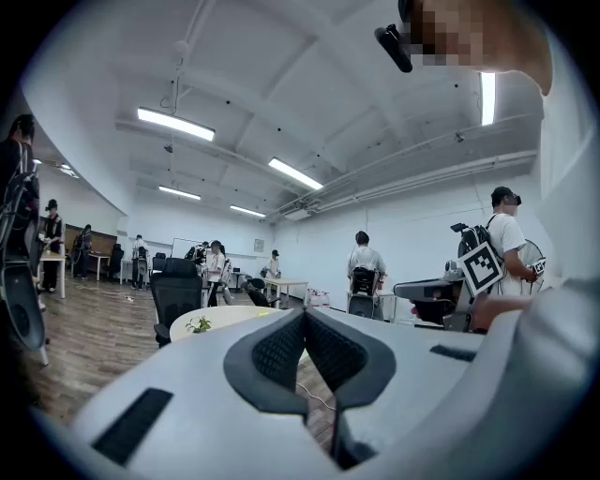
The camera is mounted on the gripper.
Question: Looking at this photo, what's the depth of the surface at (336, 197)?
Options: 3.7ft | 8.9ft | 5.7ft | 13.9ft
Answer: 13.9ft

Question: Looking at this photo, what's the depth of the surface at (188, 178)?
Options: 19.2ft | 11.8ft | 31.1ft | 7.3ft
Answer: 11.8ft

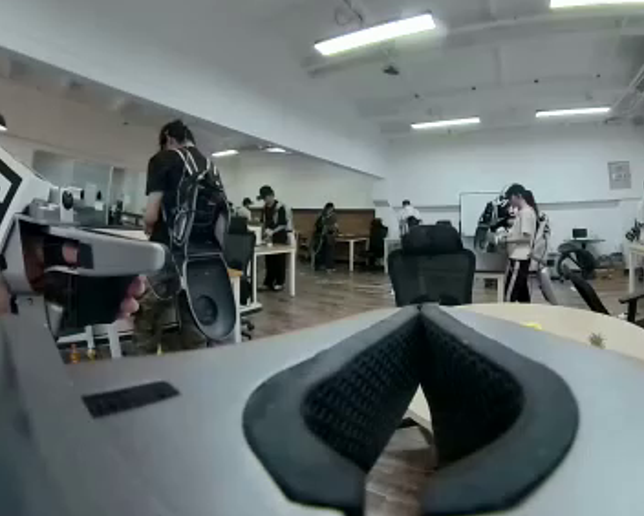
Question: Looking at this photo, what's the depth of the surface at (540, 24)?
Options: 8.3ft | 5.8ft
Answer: 5.8ft

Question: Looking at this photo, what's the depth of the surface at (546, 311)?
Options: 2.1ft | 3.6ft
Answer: 3.6ft

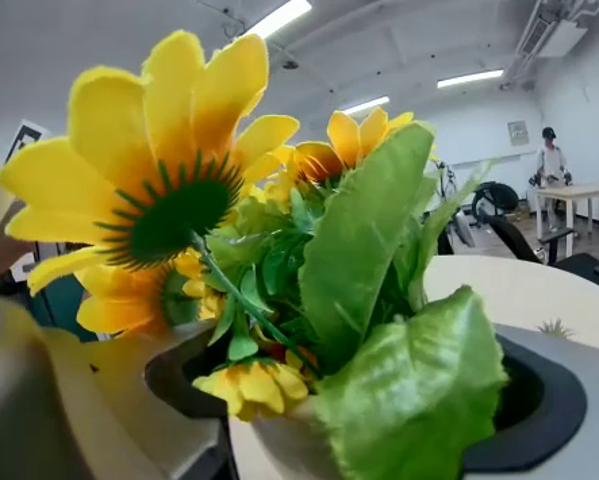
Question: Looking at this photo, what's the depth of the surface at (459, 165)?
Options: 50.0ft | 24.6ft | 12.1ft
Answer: 12.1ft

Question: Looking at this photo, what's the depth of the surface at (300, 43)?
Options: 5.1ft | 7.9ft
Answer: 7.9ft

